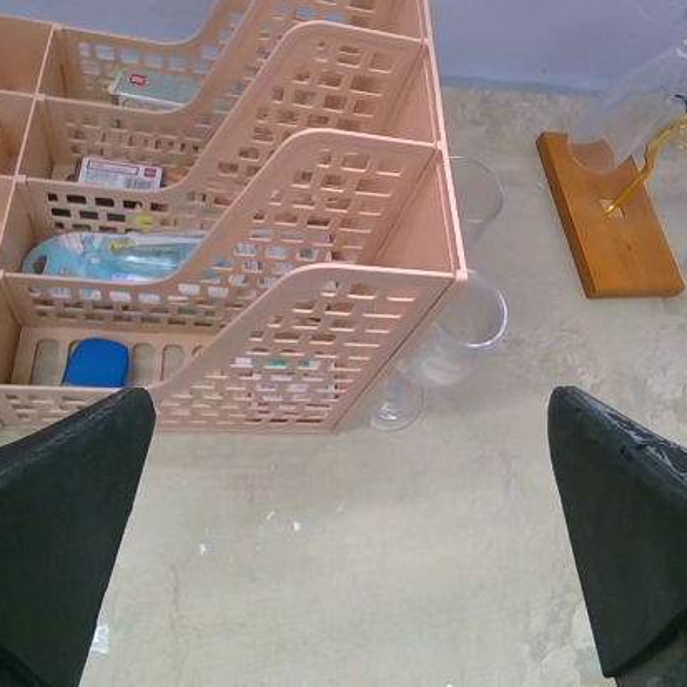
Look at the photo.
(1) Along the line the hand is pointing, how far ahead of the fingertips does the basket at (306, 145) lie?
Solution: 20.6 cm.
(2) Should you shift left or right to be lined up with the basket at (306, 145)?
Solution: Left.
